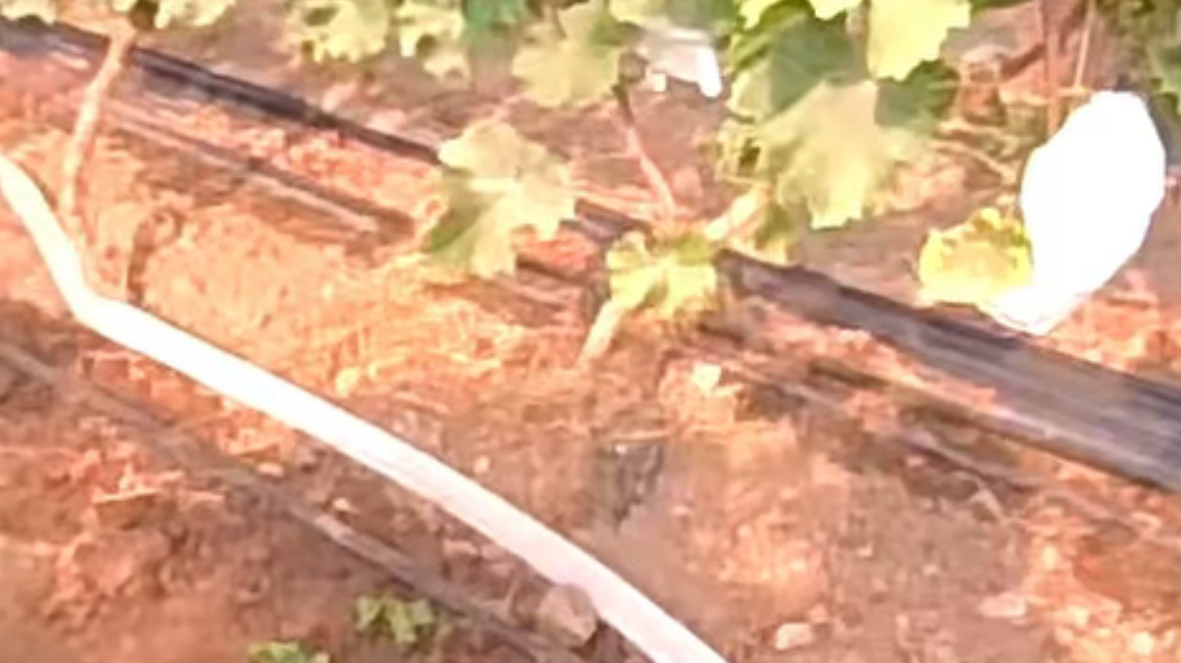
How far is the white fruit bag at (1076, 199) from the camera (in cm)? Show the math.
Edges: (1132, 92), (1028, 333)
Physical span ≈ 25.8 cm
Apparent span = √((1132 − 1028)² + (333 − 92)²) = 262 px
Focal length ≈ 1720 px
Depth = focal length × physical span ÷ apparent span = 1720 × 25.8 ÷ 262 = 169.4 cm
